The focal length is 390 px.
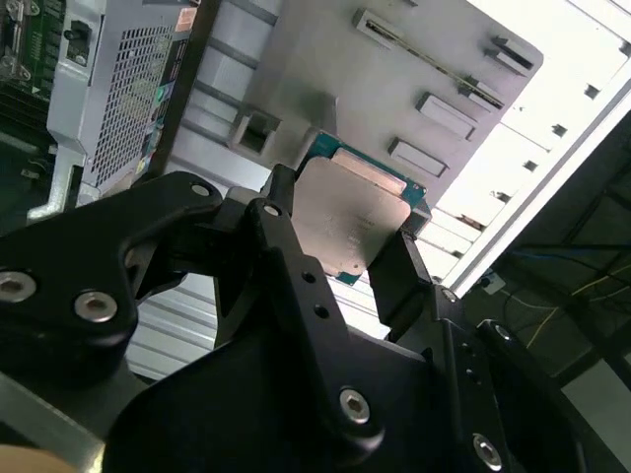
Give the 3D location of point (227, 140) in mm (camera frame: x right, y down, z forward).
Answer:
(-85, -92, 382)

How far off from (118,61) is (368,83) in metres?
0.208

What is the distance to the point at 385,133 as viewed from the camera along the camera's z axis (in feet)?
1.209

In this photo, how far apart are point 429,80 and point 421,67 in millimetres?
14

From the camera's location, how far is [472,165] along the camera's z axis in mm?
388

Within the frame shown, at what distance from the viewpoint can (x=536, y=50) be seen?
32.0 centimetres

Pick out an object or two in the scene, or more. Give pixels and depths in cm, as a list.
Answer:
- tray [394, 59]: 33.6 cm
- cpu [355, 211]: 14.2 cm

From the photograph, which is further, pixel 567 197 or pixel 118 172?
pixel 567 197

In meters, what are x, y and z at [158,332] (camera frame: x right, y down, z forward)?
(-0.207, 0.130, 0.516)

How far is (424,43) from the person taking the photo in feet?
1.081

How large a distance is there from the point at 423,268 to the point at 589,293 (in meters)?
1.682

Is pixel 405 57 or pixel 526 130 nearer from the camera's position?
pixel 405 57

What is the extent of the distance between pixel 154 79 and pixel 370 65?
0.179 m

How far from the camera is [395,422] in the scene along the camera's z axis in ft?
0.234

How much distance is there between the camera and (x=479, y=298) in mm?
1501

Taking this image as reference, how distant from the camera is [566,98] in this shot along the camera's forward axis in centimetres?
35.5

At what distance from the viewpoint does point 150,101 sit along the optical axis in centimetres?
30.2

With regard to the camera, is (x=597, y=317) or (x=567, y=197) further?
(x=597, y=317)
